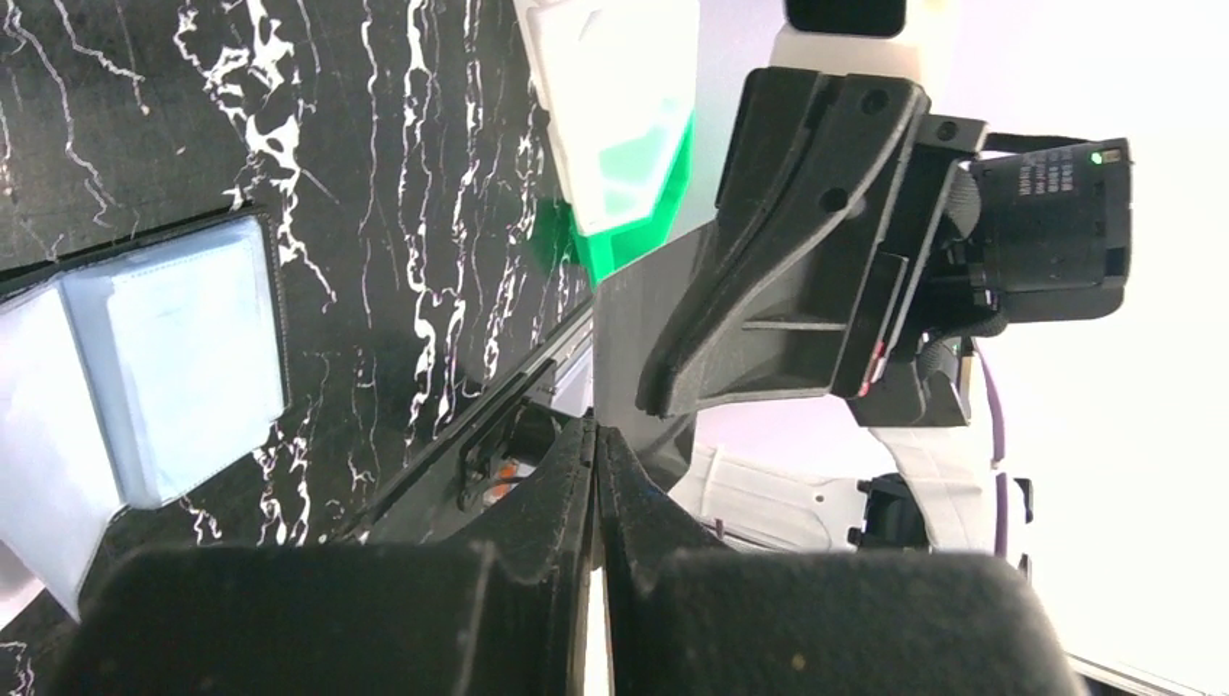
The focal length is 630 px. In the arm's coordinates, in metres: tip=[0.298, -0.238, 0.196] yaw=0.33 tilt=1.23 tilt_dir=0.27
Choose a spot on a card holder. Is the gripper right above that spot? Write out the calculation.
Card holder: at (142, 332)
Going straight down, the gripper lands at: (35, 249)
Gap right in the image ≈ 0.002 m
Gap up in the image ≈ -0.035 m
Image right, in the arm's axes = (cos(yaw), sin(yaw)) = (cos(0.33), sin(0.33)) = (0.946, 0.324)
Image up, in the arm's axes = (-sin(yaw), cos(yaw)) = (-0.324, 0.946)
Move = gap right · image right + gap up · image up = 0.002 · (0.946, 0.324) + (-0.035) · (-0.324, 0.946) = (0.013, -0.032) m
Goal = tip + move = (0.298, -0.238) + (0.013, -0.032) = (0.311, -0.270) m
Distance to move = √(0.013² + (-0.032)²) = 0.035 m
Lined up (within 0.02 m)? 0.035 ≥ 0.02, so no
